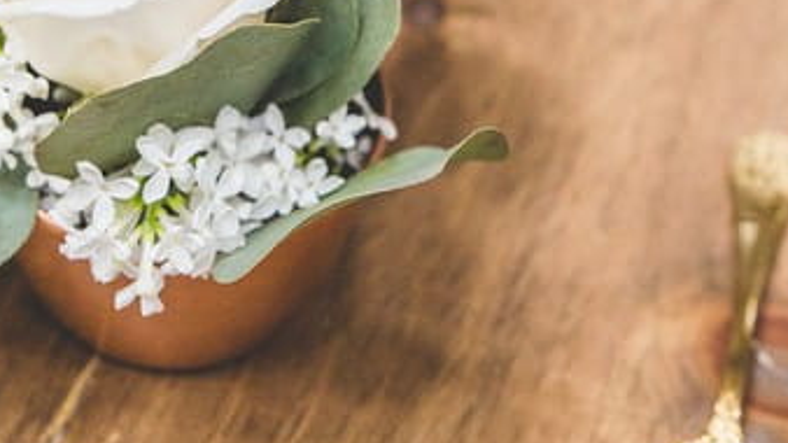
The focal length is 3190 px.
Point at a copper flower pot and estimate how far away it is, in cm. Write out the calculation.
Pixel: (185, 301)
Opposite edges: (47, 308), (325, 278)
Size in the image = √((325 - 47)² + (308 - 278)²) = 280 px
Actual size ≈ 6.7 cm
Depth = focal length · actual size / size in the image = 3190 · 6.7 / 280 = 76.3 cm
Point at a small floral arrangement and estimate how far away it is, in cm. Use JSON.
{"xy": [110, 5], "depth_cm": 69.9}
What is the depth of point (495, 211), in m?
0.829
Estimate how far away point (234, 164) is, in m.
0.720
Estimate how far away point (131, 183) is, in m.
0.716
